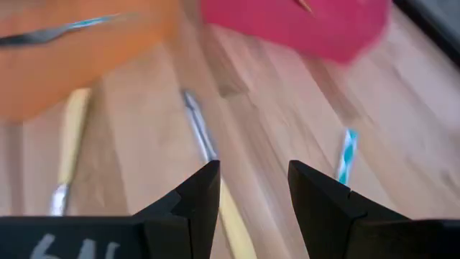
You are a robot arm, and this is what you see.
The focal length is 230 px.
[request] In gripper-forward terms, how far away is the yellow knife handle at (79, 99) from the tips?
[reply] roughly 16.0 centimeters
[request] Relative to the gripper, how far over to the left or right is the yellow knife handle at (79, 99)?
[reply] left: 18.5 centimeters
